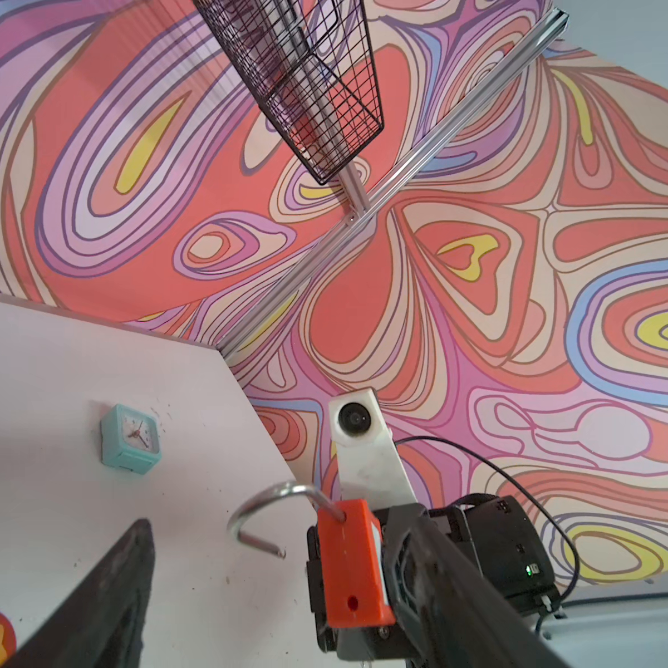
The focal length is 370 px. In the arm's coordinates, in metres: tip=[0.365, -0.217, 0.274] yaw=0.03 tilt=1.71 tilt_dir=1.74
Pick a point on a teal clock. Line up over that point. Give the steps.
Teal clock: at (127, 427)
Where the gripper would land: below the picture
Offset right in the picture ≈ -0.015 m
Offset up in the picture ≈ 0.315 m
Picture right, in the arm's axes = (cos(yaw), sin(yaw)) = (cos(0.03), sin(0.03)) = (1.000, 0.030)
Picture up, in the arm's axes = (-sin(yaw), cos(yaw)) = (-0.030, 1.000)
Move = offset right · picture right + offset up · picture up = -0.015 · (1.000, 0.030) + 0.315 · (-0.030, 1.000) = (-0.024, 0.315) m
Goal = tip + move = (0.365, -0.217) + (-0.024, 0.315) = (0.341, 0.098) m
Distance to move = √((-0.024)² + 0.315²) = 0.316 m
Lined up already (within 0.02 m)? 0.316 ≥ 0.02, so no
